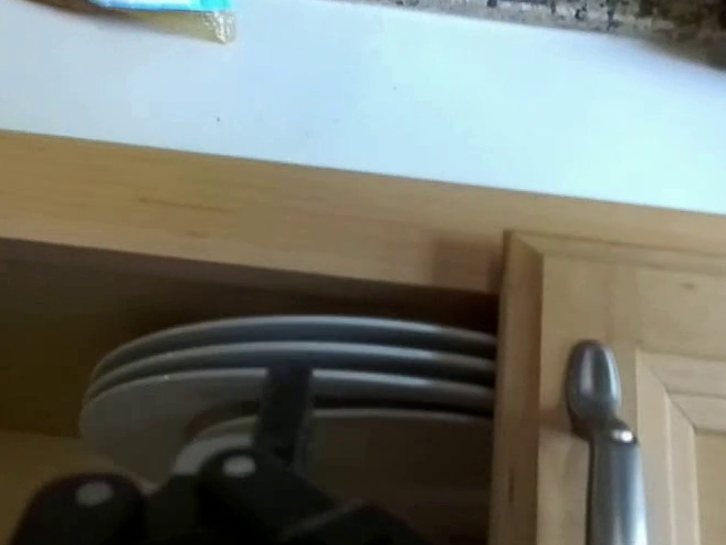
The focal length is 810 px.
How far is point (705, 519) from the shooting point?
8.60 inches

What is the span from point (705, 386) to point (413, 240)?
3.93 inches

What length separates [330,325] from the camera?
255mm

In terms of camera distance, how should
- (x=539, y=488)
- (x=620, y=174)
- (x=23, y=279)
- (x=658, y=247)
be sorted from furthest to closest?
(x=620, y=174) → (x=23, y=279) → (x=658, y=247) → (x=539, y=488)

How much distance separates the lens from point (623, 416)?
0.22m

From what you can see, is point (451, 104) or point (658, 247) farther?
point (451, 104)

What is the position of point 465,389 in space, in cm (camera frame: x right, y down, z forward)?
(3.2, 3.6, 24.9)

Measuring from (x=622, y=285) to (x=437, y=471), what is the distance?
0.11m

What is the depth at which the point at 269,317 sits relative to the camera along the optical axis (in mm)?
261

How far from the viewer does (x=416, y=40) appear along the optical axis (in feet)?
2.32

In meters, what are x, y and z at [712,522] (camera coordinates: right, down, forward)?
(0.097, 0.069, 0.218)

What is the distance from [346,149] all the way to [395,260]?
406 millimetres

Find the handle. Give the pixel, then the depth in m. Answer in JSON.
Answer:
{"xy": [613, 478], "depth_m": 0.191}

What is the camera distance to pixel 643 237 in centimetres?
26.2

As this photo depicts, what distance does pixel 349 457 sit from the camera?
1.010 ft

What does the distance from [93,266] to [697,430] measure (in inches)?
7.79

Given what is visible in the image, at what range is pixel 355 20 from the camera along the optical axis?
0.71m

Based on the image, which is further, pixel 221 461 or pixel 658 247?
pixel 658 247
